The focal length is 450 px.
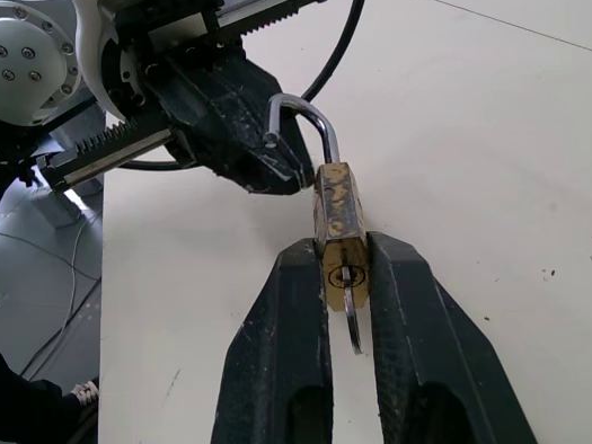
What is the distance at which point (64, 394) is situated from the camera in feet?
3.420

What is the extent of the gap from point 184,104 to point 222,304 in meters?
0.141

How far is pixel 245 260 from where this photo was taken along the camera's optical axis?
0.267 metres

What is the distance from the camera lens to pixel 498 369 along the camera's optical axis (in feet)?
0.209

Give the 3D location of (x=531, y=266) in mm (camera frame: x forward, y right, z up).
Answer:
(204, 108, -20)

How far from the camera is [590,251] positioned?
0.199 metres

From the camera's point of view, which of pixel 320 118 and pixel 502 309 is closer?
pixel 320 118

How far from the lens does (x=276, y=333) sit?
67 mm

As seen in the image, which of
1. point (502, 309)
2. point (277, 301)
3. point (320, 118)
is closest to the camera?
point (277, 301)

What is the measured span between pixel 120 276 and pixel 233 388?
26.1 cm

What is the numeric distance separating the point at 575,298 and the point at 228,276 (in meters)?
0.175

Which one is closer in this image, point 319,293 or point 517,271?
point 319,293

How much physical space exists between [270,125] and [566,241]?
16.6cm

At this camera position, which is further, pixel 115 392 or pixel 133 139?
pixel 115 392

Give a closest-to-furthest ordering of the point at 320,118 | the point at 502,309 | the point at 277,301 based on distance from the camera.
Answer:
the point at 277,301 < the point at 320,118 < the point at 502,309

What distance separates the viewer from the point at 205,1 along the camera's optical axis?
147 millimetres

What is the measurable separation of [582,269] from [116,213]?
0.316 m

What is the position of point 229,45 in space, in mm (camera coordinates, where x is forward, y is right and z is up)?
(160, -24, 64)

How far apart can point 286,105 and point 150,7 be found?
0.199 ft

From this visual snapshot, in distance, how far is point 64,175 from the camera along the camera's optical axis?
15.6 centimetres

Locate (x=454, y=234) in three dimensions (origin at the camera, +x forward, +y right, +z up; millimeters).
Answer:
(230, 82, -7)

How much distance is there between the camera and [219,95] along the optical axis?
13.4 centimetres

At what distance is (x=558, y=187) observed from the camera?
0.229m
